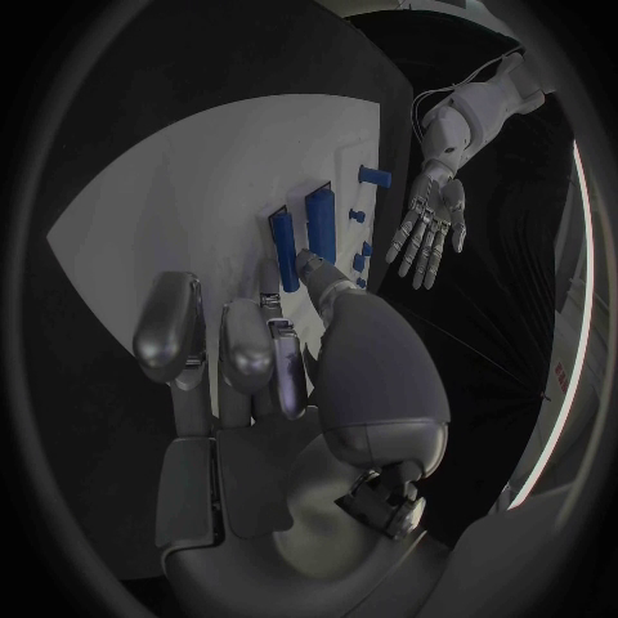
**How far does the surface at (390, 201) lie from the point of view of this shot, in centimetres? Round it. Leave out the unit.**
43

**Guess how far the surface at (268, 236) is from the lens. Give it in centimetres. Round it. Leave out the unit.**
15

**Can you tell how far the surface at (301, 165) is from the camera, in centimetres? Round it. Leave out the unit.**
15

